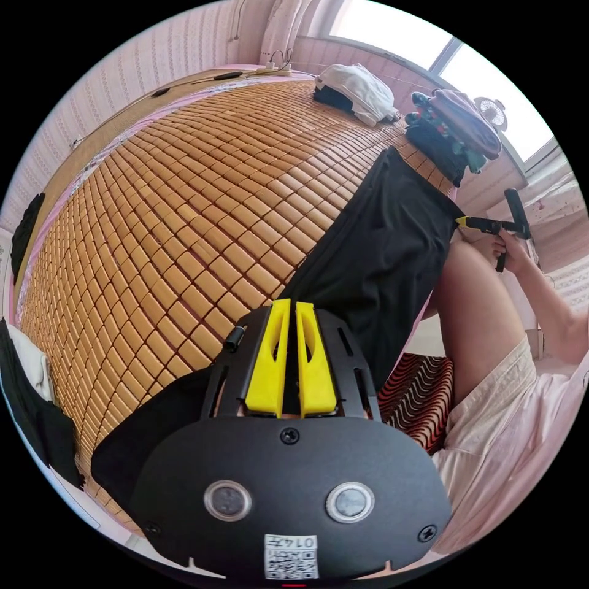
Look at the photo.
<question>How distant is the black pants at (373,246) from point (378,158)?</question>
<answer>28.7 cm</answer>
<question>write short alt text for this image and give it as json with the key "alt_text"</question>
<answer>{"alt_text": "fisheye view of a gripper over a tan tiled mat with clothes on it, with a seated person at the right"}</answer>
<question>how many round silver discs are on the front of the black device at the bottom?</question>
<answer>there are two round silver discs on it.</answer>
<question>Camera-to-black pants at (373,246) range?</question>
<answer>24.3 cm</answer>
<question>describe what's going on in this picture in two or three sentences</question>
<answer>a fisheye view shows a bed-like surface covered with a mat of tan tiles, with a black garment laid across it and more clothes piled around the edges. a person in light-colored shorts sits on the right holding a black and yellow tool near the garment. a black gripper with yellow jaws fills the bottom of the view, and there's a bright window at the top right.</answer>
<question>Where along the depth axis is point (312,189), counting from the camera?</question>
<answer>26.1 cm</answer>
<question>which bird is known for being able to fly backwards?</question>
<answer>the hummingbird</answer>
